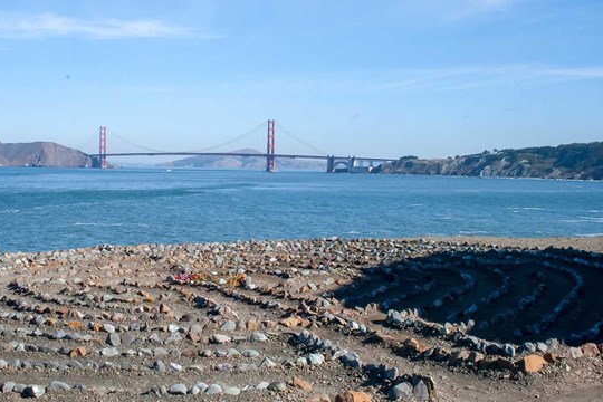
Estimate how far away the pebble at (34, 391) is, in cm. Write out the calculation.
Edge pixels: (22, 391), (45, 391)
Physical span ~ 26.0 cm
Apparent span = 45 - 22 = 23 px
Focal length ~ 770 px
Depth = focal length * physical span / apparent span = 770 * 26.0 / 23 = 870.4 cm
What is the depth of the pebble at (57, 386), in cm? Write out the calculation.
Edge pixels: (47, 386), (71, 387)
Physical span ~ 26.5 cm
Apparent span = sqrt((71 - 47)**2 + (387 - 386)**2) = 24 px
Depth = focal length * physical span / apparent span = 770 * 26.5 / 24 = 850.2 cm
